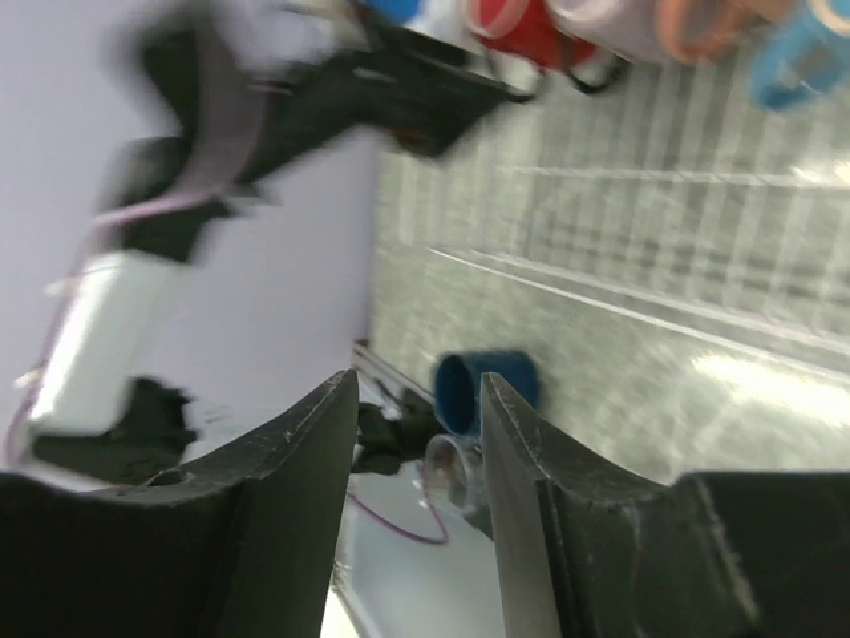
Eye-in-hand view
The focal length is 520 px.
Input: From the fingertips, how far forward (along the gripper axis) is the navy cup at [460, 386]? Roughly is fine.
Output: 23 centimetres ahead.
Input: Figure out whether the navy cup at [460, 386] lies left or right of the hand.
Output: The answer is right.
